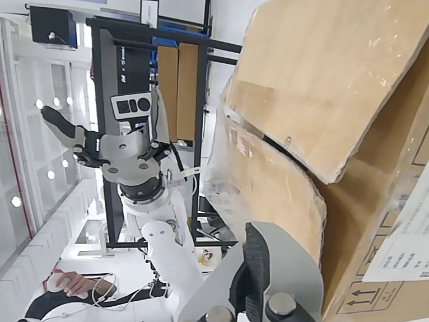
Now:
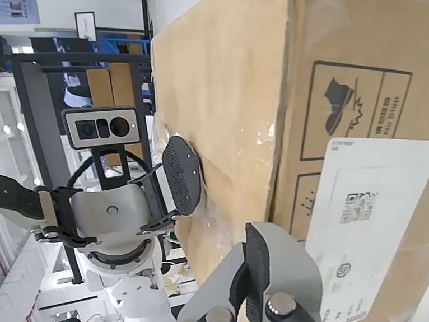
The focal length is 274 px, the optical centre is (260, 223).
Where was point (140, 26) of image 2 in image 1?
[200, 20]
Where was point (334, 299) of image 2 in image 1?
[421, 244]
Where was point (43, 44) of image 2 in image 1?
[105, 24]
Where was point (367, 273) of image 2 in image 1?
out of view
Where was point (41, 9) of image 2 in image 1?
out of view
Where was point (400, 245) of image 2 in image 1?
out of view
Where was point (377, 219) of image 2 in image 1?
out of view
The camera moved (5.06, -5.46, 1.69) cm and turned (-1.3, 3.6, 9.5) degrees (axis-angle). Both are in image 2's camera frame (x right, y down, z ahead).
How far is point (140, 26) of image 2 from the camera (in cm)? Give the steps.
In image 1: (200, 20)
Lens distortion: too large to triangulate
Estimated depth ≈ 307.3 cm
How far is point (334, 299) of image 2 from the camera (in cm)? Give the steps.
In image 1: (421, 244)
Lens distortion: small
With the camera's turn undone = (421, 244) rotated by (1.3, -3.6, -9.5) degrees = (399, 213)
Disparity in y = 213 − 299 = -86 px
Pixels from centre = 213 − 223 = -10 px
Depth = (focal length × move down − pixels from centre × move ahead) / disparity = (274 × (-5.46) − (-10) × 1.69) / (-86) = (-1496.04 − (-16.9)) / (-86) = -1479.14 / (-86) = 17.2 cm
